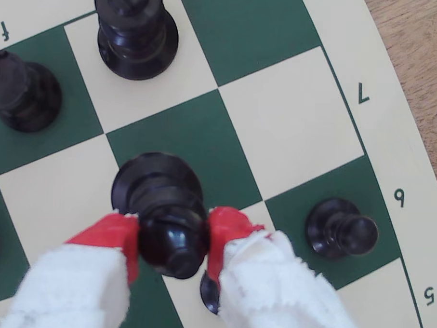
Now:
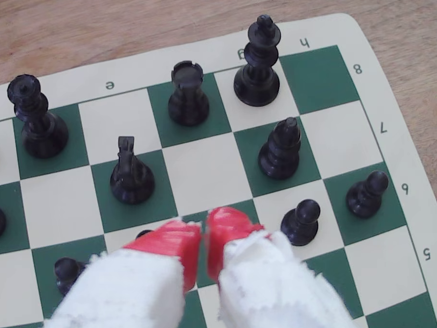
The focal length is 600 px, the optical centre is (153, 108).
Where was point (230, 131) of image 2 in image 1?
[101, 133]
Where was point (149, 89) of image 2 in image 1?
out of view
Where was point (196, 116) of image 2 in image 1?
[42, 117]
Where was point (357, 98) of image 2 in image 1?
[317, 43]
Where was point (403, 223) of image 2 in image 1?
[397, 254]
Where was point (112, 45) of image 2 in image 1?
out of view
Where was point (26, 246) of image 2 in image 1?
out of view
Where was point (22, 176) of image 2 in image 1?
out of view
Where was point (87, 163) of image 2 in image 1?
out of view
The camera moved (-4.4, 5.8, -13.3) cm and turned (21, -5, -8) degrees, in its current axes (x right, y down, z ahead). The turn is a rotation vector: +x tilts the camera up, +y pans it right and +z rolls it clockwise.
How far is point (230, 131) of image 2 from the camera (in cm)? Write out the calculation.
Same point in image 1: (101, 133)
Lens distortion: small
Corrected for the turn = (101, 133) rotated by (-21, 5, 8) degrees = (132, 362)
Disparity in y = 362 − 131 = 231 px
Pixels from centre = 362 − 108 = 254 px
Depth = (focal length × move down − pixels from centre × move ahead) / disparity = (600 × 5.8 − 254 × (-13.3)) / 231 = (3480 − (-3378.2)) / 231 = 6858.2 / 231 = 29.7 cm
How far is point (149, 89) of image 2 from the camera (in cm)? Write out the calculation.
Same point in image 1: out of view, so can't triangulate
Depth by eye ≈ 31.3 cm
